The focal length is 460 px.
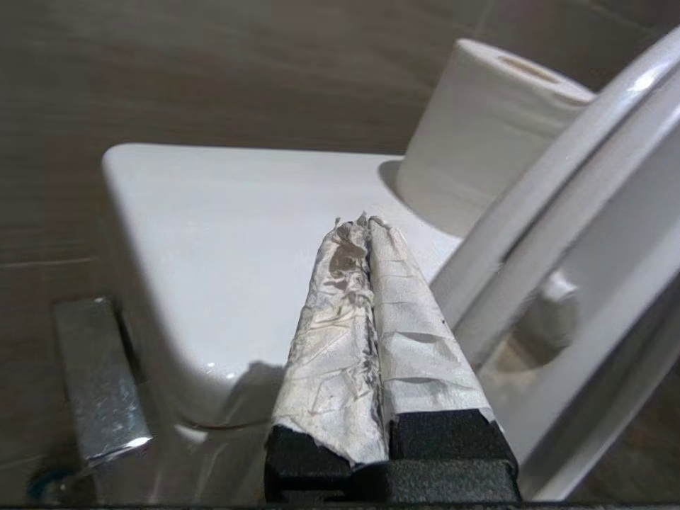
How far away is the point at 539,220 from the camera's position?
149 mm

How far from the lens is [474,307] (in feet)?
0.488

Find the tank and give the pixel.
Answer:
(231, 248)

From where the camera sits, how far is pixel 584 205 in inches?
5.71

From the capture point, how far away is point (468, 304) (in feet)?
0.490

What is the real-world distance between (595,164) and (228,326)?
157 millimetres

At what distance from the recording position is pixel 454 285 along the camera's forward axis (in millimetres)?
152

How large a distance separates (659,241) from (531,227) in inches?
2.67

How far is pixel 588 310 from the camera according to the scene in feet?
0.593

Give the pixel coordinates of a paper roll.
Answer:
(486, 134)

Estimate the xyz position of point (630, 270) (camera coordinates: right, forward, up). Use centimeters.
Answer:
(11.0, 17.9, -0.6)

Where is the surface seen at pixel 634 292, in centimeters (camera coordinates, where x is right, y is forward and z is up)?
(11.1, 17.8, -1.4)

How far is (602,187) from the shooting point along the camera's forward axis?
5.73 inches

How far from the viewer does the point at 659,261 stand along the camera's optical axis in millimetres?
177
